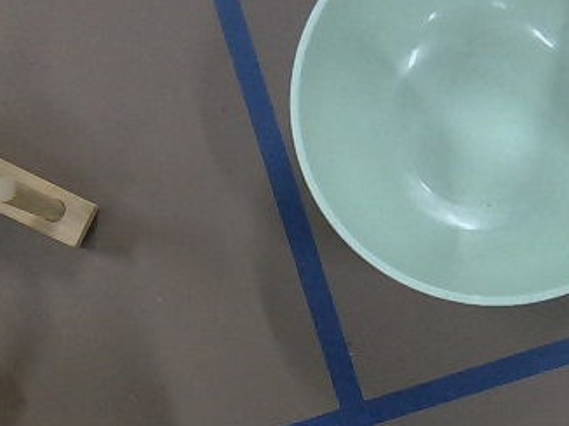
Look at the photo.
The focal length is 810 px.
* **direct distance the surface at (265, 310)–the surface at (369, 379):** 5.0 cm
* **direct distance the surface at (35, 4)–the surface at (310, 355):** 18.3 cm
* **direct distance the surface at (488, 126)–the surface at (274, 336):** 11.7 cm
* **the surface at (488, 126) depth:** 30.8 cm
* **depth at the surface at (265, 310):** 32.1 cm
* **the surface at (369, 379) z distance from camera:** 31.3 cm
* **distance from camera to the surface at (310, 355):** 31.7 cm
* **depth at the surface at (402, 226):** 29.4 cm
